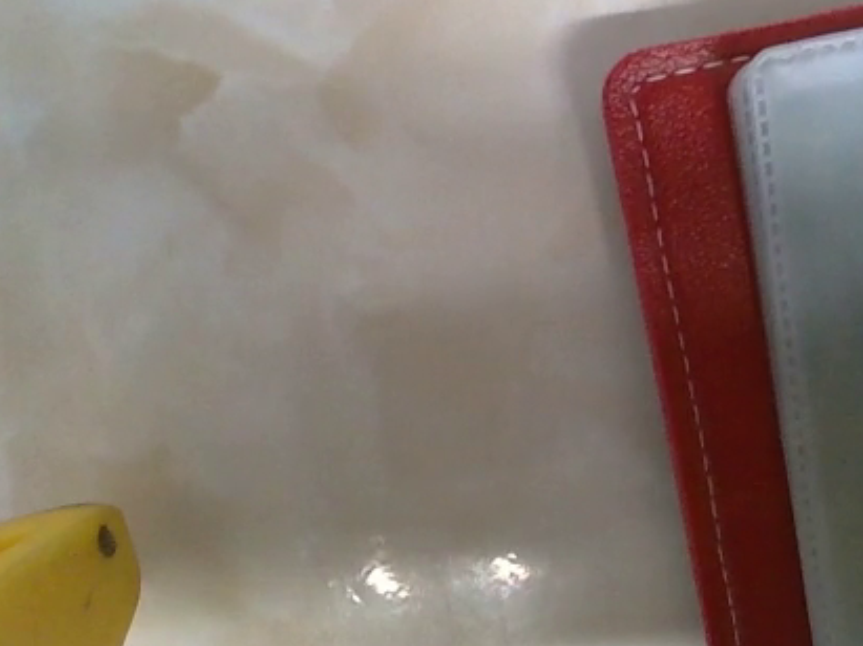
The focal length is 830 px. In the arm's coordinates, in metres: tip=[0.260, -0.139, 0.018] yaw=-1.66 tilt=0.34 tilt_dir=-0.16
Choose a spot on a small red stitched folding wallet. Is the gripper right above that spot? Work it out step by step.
Small red stitched folding wallet: at (689, 372)
Where the gripper would land: (543, 520)
Gap right in the picture ≈ 0.016 m
Gap up in the picture ≈ 0.020 m
Picture right, in the arm's axes = (cos(yaw), sin(yaw)) = (cos(-1.66), sin(-1.66)) = (-0.089, -0.996)
Picture up, in the arm's axes = (-sin(yaw), cos(yaw)) = (0.996, -0.089)
Move = gap right × picture right + gap up × picture up = 0.016 × (-0.089, -0.996) + 0.020 × (0.996, -0.089) = (0.018, -0.018) m
Goal = tip + move = (0.260, -0.139) + (0.018, -0.018) = (0.278, -0.157) m
Distance to move = √(0.018² + (-0.018)²) = 0.025 m
Lined up (within 0.02 m)? 0.025 ≥ 0.02, so no
